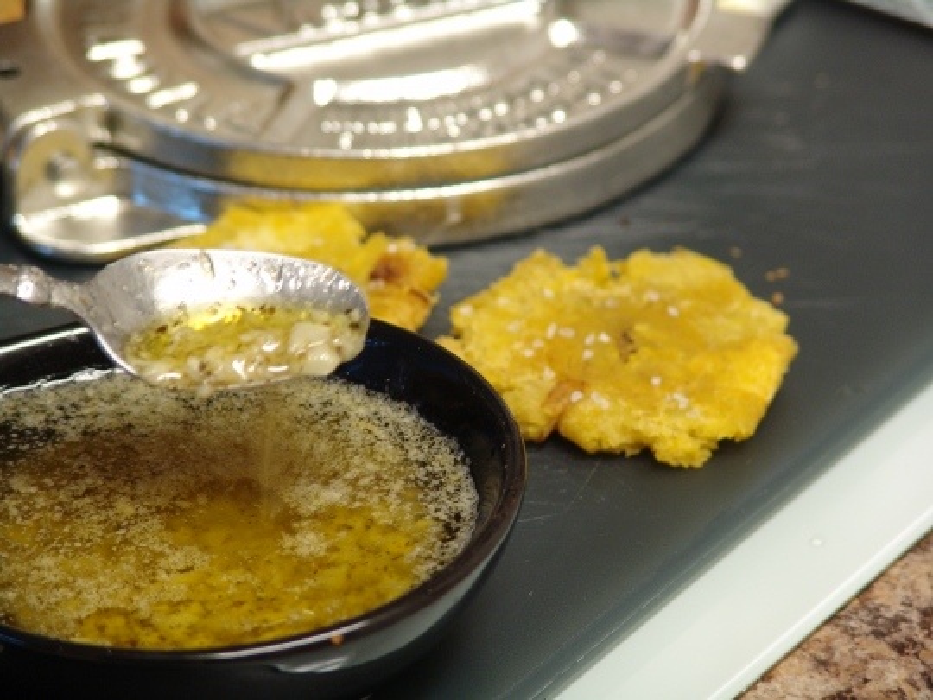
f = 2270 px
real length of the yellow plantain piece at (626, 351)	8.0 cm.
